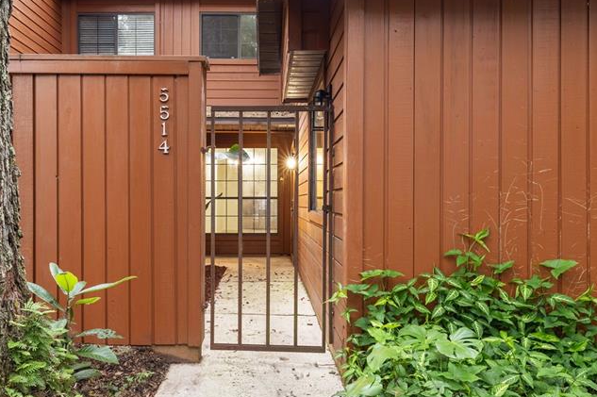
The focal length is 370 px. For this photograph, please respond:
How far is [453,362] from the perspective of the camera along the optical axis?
1.59 m

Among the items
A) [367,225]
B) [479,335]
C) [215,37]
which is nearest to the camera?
[479,335]

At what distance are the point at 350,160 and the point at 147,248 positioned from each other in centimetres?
151

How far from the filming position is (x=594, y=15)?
2481 millimetres

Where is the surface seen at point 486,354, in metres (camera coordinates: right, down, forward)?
(0.84, 0.72, 1.75)

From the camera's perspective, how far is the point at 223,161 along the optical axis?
25.7ft

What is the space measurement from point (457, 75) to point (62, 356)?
8.54 feet

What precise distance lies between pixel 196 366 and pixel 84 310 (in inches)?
35.3

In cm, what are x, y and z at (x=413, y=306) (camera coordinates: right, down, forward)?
(64, 62, 214)

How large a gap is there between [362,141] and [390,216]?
0.49 metres

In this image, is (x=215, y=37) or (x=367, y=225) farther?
(x=215, y=37)

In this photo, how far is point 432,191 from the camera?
2.36m

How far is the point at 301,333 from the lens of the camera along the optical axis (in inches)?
127

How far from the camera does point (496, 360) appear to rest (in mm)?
1724

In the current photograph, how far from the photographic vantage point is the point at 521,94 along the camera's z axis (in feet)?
7.96

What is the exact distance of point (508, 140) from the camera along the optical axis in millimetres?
2413

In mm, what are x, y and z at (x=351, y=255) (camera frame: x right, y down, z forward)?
(309, 355, 2298)

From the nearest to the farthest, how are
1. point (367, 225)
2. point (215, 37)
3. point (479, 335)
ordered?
point (479, 335) → point (367, 225) → point (215, 37)

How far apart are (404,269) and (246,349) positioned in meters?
1.35

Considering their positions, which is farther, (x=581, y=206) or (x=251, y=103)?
(x=251, y=103)

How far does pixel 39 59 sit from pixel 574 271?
375 cm

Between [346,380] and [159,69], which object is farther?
[159,69]

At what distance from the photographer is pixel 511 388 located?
1.54 m
